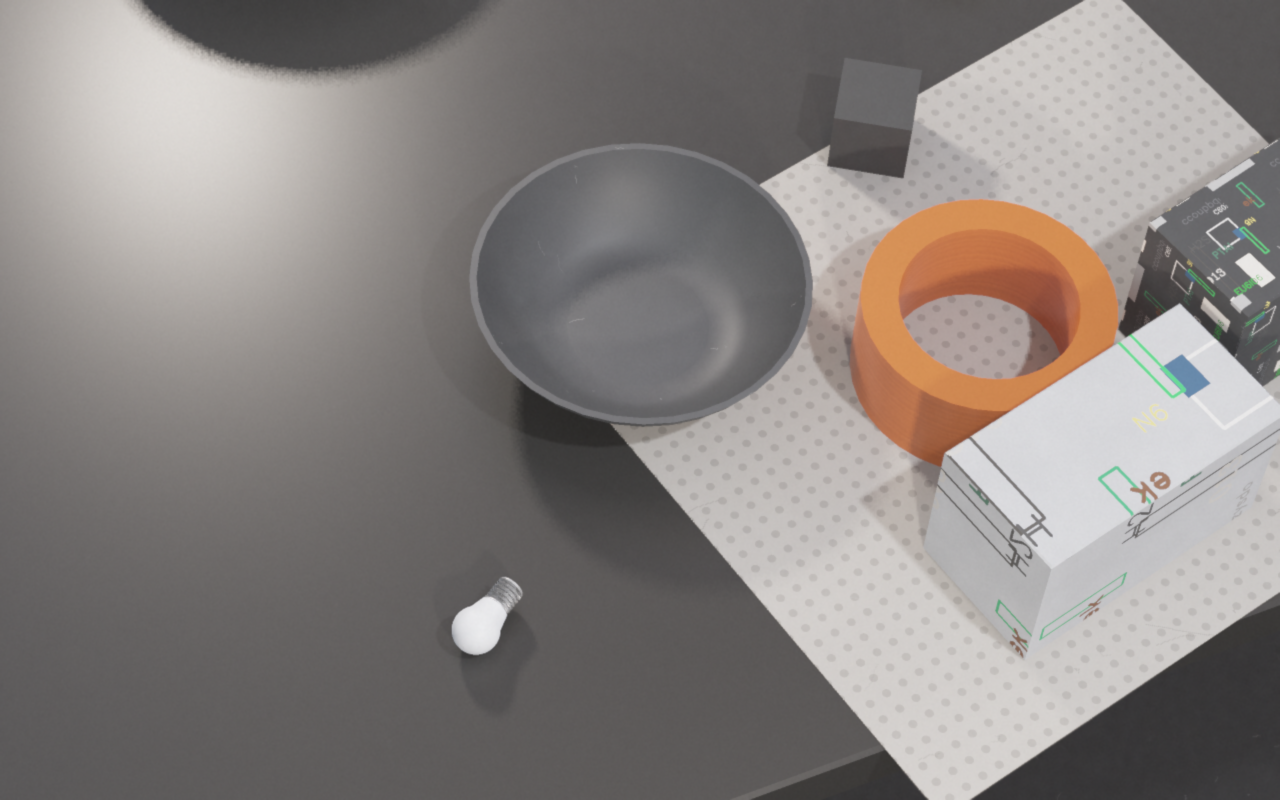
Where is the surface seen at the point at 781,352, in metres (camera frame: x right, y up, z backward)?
(0.059, 0.020, -1.346)

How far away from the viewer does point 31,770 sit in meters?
1.263

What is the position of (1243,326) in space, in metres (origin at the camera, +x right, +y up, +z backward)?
(0.245, 0.030, -1.316)

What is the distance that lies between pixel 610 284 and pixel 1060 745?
33.19 inches

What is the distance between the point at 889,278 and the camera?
4.431 feet

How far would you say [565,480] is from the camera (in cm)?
134.7

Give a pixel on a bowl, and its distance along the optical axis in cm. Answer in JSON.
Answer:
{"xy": [641, 284], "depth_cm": 139.7}

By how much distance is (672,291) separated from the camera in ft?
4.580

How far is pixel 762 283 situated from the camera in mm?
1385

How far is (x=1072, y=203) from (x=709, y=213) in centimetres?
16.6

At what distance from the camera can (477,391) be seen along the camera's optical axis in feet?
4.492

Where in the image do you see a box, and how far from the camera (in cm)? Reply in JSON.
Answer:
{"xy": [1101, 479], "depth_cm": 126.9}

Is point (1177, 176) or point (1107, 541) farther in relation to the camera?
point (1177, 176)

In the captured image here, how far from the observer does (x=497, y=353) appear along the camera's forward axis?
1333 millimetres

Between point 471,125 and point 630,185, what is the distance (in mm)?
89

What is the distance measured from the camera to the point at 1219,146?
1.458 m

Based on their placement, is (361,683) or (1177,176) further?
(1177,176)

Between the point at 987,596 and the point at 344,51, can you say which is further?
the point at 344,51

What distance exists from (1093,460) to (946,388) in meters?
0.077
